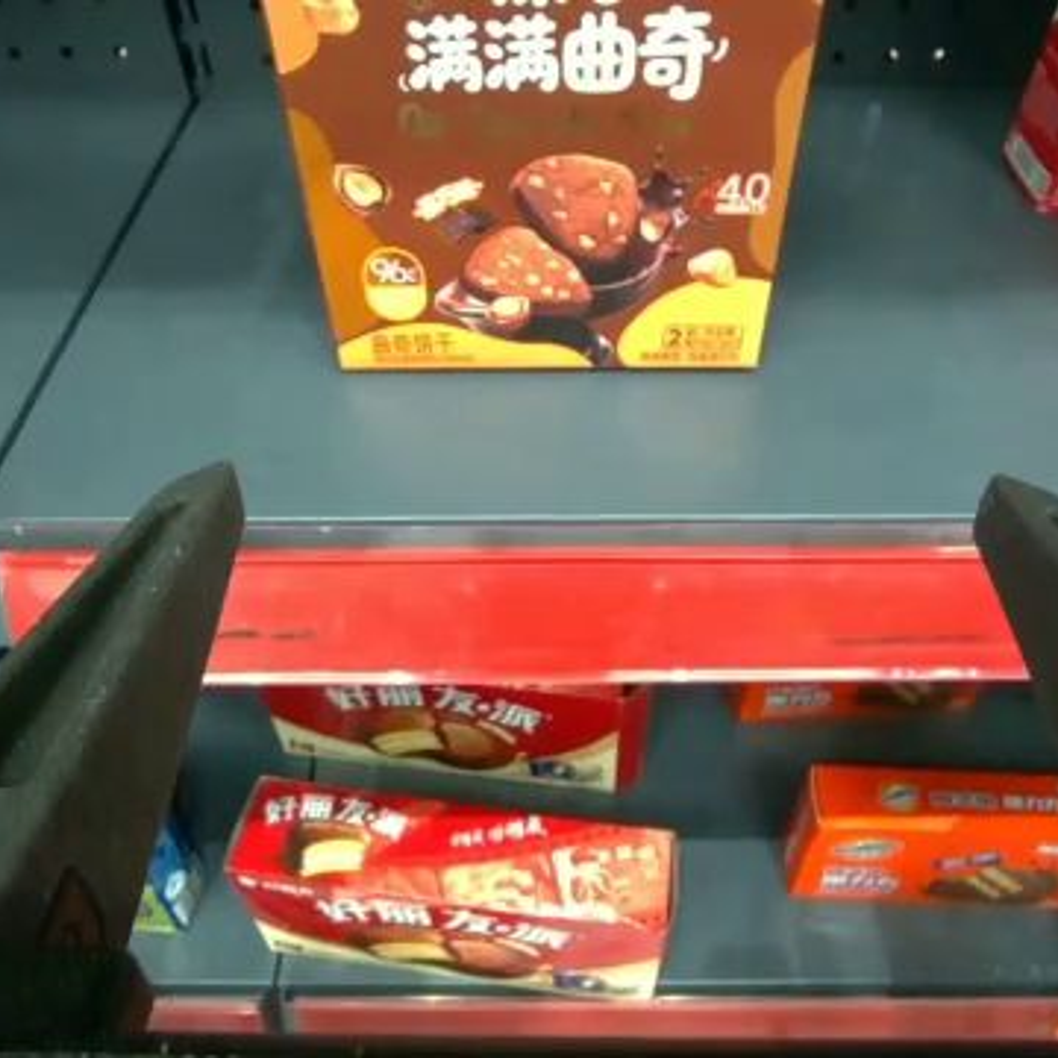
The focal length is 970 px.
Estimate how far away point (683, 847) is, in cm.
64.6
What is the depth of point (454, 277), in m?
0.289
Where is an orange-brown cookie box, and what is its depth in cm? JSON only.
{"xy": [551, 177], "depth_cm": 26.4}
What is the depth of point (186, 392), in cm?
31.4
